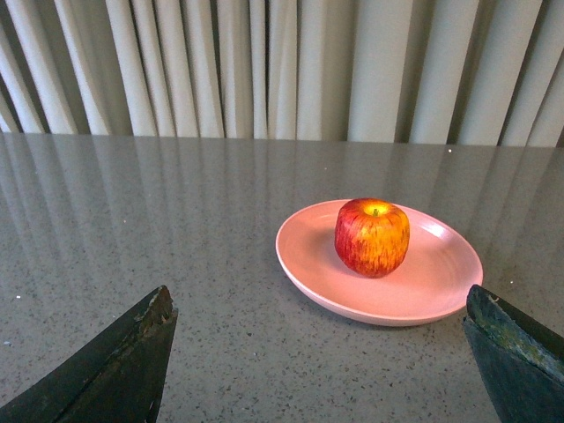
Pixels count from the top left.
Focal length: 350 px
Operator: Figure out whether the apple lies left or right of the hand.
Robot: right
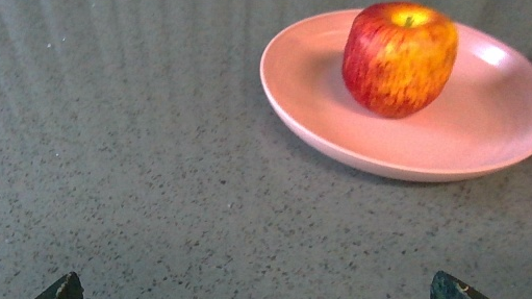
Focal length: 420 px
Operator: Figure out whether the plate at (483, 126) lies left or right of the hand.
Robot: right
